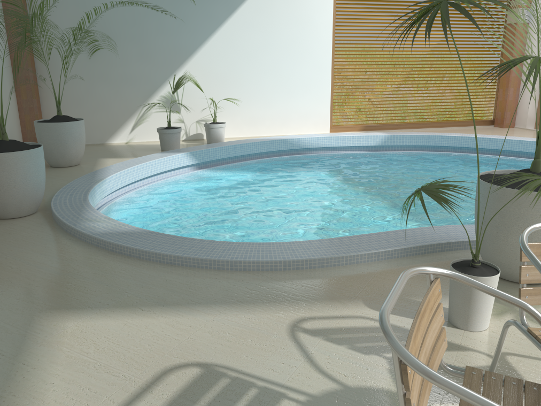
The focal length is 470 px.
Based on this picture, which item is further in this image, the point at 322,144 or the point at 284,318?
the point at 322,144

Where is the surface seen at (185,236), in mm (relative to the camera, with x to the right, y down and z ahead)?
(-844, 330, 4719)

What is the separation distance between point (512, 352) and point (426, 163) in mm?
6093

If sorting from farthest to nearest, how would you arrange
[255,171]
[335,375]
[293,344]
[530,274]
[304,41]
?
[304,41], [255,171], [293,344], [335,375], [530,274]

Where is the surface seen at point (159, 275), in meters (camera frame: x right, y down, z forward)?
(-0.76, 0.49, 3.22)

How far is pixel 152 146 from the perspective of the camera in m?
8.41

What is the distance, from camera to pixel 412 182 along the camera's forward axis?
268 inches

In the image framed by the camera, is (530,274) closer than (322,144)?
Yes

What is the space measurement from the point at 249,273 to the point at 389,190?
366cm

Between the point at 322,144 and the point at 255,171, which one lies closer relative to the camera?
the point at 255,171

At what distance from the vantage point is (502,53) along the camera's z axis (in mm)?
10612

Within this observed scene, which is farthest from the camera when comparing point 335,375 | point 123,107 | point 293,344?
point 123,107

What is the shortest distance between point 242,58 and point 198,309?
702 centimetres

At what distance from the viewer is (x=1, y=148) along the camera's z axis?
4.30 metres

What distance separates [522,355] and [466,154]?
23.8 feet

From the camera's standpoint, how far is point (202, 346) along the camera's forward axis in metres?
2.40

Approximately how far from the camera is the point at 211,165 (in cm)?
797

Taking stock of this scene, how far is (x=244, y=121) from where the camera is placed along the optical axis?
364 inches

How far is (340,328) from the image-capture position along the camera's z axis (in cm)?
256

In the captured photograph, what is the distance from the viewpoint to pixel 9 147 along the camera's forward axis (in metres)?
4.31

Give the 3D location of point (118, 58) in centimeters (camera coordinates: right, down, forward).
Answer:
(-268, -255, 836)

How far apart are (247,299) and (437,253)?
1.57 meters

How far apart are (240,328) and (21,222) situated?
2.82 metres
